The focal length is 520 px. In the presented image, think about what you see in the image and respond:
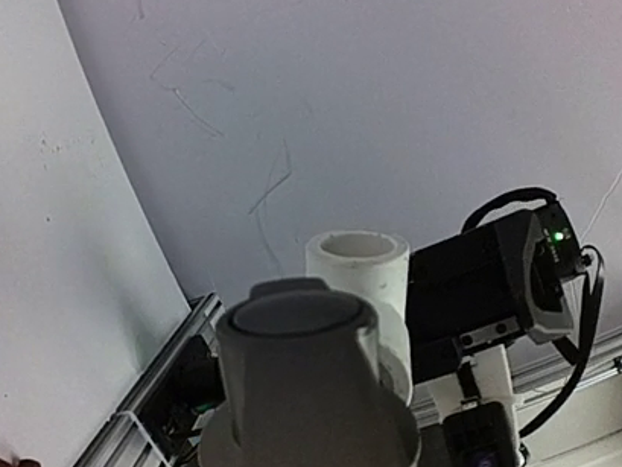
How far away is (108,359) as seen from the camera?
1.767 ft

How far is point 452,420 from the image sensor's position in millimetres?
263

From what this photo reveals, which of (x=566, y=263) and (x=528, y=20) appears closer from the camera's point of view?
(x=566, y=263)

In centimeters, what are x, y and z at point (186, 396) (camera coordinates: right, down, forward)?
(-15.4, 20.2, 60.9)

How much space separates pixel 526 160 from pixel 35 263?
2.051 ft

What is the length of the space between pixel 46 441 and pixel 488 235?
1.343ft

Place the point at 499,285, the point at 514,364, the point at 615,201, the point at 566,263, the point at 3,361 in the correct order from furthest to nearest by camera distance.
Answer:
the point at 514,364
the point at 615,201
the point at 3,361
the point at 566,263
the point at 499,285

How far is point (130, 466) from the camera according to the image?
48.4cm

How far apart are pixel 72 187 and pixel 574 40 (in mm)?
682

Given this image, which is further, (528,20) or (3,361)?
(528,20)

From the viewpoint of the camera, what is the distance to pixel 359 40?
659mm

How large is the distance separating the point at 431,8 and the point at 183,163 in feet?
1.345

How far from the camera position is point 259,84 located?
0.692m

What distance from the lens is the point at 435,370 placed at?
0.262 meters

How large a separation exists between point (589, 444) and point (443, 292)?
6.191m

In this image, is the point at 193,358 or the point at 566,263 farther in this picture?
the point at 193,358

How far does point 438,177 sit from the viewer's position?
696 millimetres

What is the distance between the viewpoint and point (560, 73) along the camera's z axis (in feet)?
2.063

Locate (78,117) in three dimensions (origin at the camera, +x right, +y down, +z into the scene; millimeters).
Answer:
(-313, -152, 636)

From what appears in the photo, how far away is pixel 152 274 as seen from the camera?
695 millimetres

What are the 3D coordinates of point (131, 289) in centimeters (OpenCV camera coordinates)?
(-22.9, 7.3, 63.4)

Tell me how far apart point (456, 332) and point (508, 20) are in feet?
1.730

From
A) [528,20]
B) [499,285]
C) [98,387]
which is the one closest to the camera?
[499,285]
